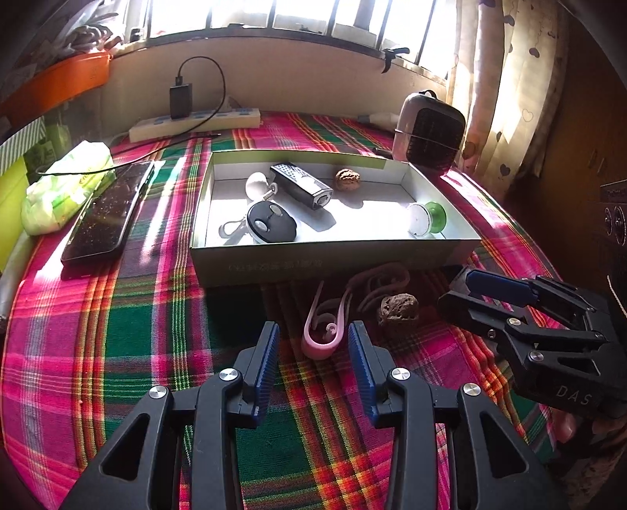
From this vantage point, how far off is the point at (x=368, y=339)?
About 10.0 centimetres.
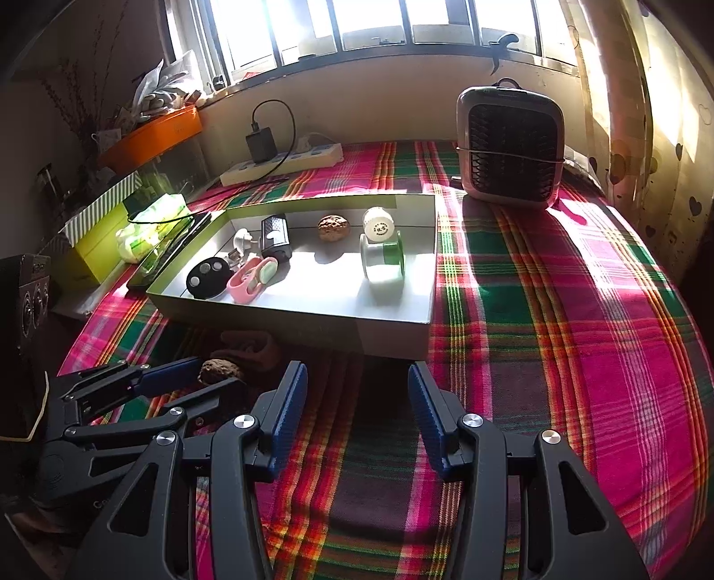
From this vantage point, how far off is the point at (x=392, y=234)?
About 23.8 centimetres.
